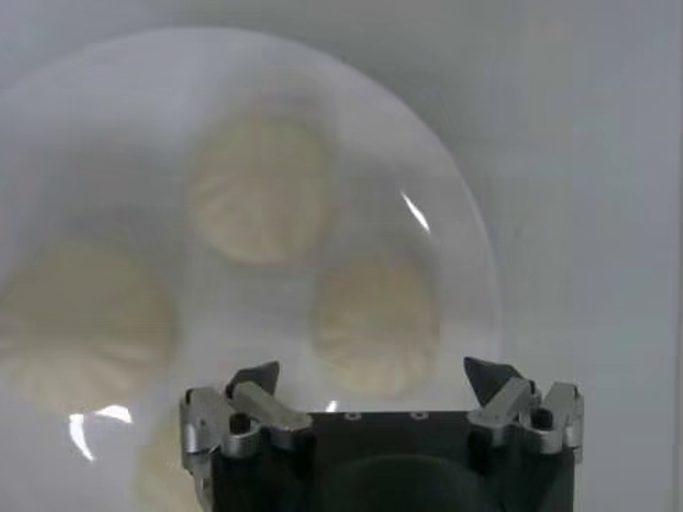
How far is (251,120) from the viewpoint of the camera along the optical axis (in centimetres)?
25.3

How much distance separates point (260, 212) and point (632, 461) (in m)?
0.34

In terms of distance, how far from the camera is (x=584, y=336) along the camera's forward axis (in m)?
0.33

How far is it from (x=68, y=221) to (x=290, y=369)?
14.1 centimetres

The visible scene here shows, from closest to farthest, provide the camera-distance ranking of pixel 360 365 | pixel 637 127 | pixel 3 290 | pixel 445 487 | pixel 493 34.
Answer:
pixel 445 487
pixel 3 290
pixel 360 365
pixel 493 34
pixel 637 127

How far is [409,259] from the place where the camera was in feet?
0.92

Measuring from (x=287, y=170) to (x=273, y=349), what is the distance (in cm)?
10.3

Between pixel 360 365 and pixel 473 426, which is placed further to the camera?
pixel 360 365

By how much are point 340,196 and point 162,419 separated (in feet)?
0.52

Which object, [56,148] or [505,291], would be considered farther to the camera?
[505,291]

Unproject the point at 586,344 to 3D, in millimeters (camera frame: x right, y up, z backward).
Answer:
(179, -64, -327)

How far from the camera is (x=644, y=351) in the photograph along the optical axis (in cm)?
34.2

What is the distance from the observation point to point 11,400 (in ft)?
0.75

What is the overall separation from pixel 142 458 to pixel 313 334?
113mm

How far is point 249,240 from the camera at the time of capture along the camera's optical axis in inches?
10.29

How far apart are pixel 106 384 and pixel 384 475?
175mm

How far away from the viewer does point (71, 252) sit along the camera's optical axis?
0.23 metres

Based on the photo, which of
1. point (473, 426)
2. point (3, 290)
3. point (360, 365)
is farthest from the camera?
point (360, 365)

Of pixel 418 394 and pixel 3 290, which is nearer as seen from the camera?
pixel 3 290

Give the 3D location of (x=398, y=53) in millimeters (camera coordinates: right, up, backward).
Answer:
(36, 127, -290)

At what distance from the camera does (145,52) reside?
9.00 inches

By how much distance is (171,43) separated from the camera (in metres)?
0.23

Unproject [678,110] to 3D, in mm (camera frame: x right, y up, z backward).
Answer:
(261, 113, -347)
